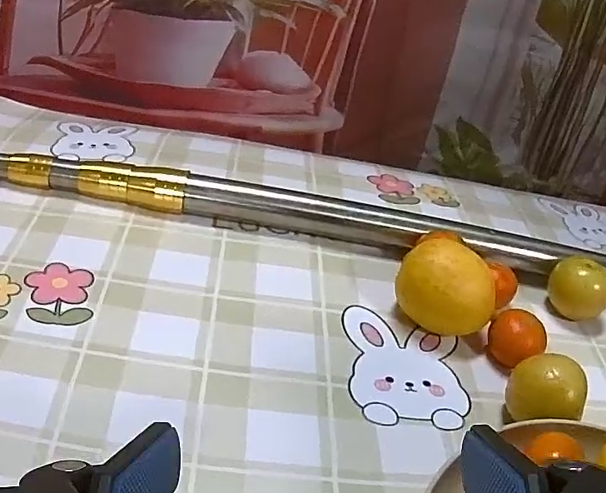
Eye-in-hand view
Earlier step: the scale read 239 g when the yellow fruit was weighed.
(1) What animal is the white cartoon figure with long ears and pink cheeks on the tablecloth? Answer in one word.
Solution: Rabbit
(2) Estimate how far from the lens the long metal pole at pixel <330, 216> is.
Solution: about 43.4 cm
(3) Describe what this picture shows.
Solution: A checked tablecloth with cartoon rabbits and flowers holds a long shiny metal pole, several yellow, orange and greenish round fruits and part of a dish, with a picture of a chair and plants behind and dark gripper fingers at the bottom edge.
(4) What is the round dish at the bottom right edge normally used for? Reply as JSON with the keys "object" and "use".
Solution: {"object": "dish", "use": "holding or serving food"}
(5) If I'm looking through this camera, how far away is the big yellow citrus at pixel <444, 286>?
Solution: about 35.5 cm
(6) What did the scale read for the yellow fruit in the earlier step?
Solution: 239 g
